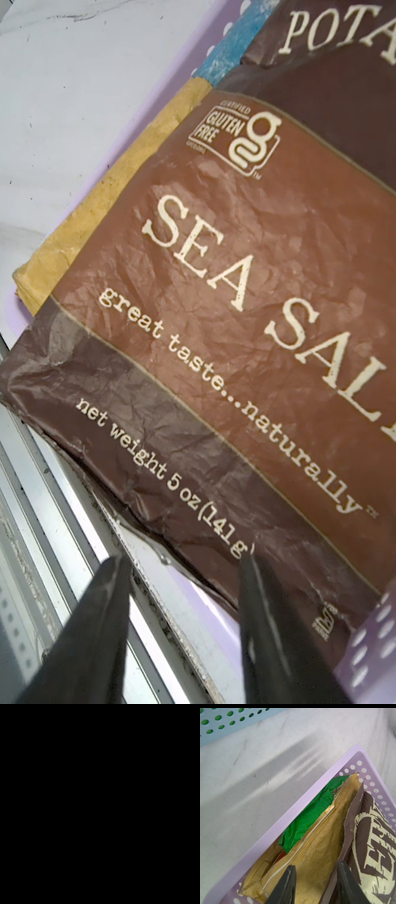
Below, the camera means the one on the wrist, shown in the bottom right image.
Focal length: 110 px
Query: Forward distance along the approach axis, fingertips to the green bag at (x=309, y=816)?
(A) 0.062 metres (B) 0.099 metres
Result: (A) 0.062 metres
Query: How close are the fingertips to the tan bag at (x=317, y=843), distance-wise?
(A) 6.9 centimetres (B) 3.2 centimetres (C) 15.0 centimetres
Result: (B) 3.2 centimetres
